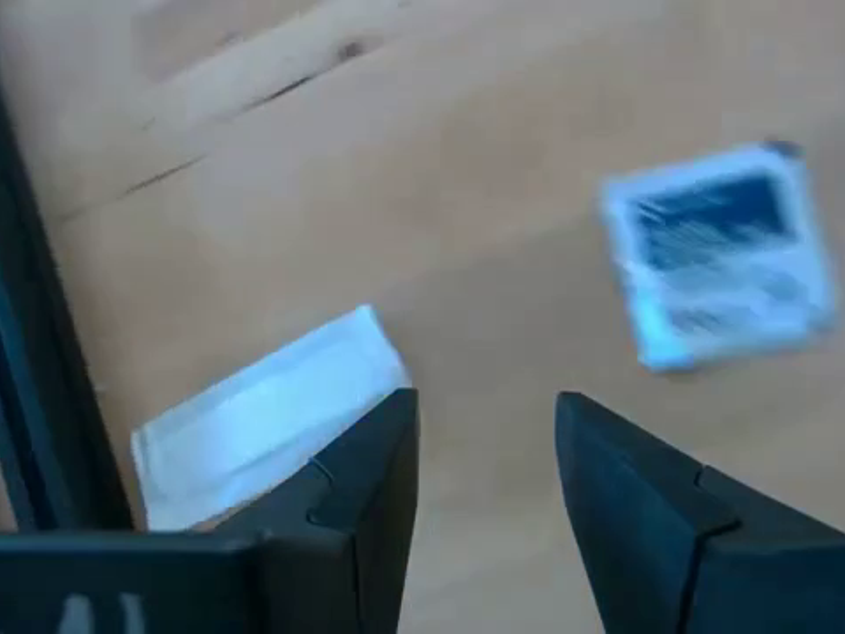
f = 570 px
1. Is pulling the square blue-print packet seen at 719,279 to the left in the photo a way to move it away from the narrow strip packet seen at 268,418?
no
2. Would the square blue-print packet seen at 719,279 get closer to the centre if the camera's view shifted left?
no
